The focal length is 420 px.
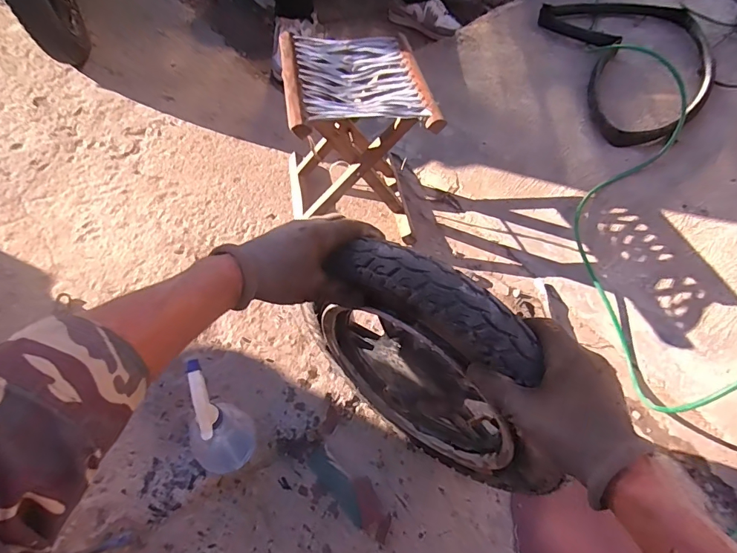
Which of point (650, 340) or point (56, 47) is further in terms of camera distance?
point (56, 47)

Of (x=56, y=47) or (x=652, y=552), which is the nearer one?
(x=652, y=552)

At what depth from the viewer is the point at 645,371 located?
29.60 inches

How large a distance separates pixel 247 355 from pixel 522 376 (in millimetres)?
503

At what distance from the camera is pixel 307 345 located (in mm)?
738

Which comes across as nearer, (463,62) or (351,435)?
(351,435)

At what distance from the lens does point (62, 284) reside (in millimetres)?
762

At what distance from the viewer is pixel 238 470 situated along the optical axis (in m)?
0.61

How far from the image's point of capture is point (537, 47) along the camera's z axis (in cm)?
115.5

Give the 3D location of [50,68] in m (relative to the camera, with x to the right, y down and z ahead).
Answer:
(-0.855, -0.559, 1.124)

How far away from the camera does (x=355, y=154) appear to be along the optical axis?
0.77 m

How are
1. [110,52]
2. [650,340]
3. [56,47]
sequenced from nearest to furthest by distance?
[650,340], [56,47], [110,52]

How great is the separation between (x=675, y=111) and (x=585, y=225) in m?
0.40

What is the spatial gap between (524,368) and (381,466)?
36.8cm

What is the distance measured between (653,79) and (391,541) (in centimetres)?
118.6

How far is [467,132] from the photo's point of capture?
102.9 centimetres

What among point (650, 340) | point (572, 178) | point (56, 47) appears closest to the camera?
point (650, 340)

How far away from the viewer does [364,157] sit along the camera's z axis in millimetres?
773

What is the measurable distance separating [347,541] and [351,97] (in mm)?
678

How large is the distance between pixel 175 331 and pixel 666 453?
766 mm

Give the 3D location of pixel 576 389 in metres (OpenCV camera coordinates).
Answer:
(0.158, 0.086, 0.317)

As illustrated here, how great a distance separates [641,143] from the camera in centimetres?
94.5

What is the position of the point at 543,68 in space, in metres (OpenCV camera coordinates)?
(0.465, -0.554, 1.110)
